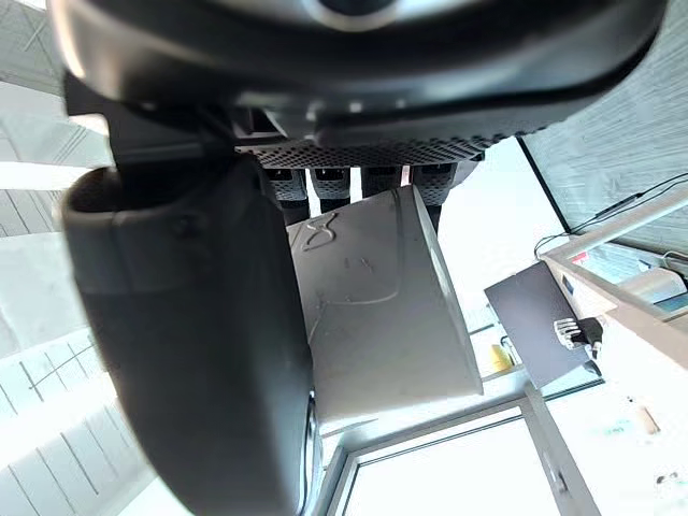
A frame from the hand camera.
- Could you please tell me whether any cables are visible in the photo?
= Yes, there are thin dark cables on the right side.
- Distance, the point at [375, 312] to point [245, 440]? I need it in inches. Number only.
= 1.8
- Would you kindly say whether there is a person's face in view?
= No, there is no person's face in view.
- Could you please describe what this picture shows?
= A close-up view past black gripper parts shows a pale, box-like object near the fingers, with a bright work area, a dark flat panel and some cables in the background.
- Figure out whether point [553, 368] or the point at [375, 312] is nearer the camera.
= point at [375, 312]
